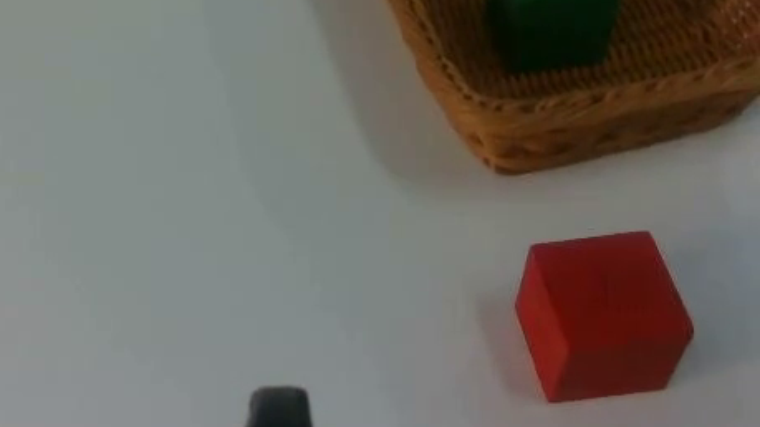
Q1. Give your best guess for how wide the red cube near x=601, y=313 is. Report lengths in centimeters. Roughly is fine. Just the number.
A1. 7

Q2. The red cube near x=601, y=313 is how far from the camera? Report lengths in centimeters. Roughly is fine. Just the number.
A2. 40

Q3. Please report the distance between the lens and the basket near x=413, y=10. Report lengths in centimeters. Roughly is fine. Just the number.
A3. 49

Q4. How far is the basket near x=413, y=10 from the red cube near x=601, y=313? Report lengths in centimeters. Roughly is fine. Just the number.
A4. 17

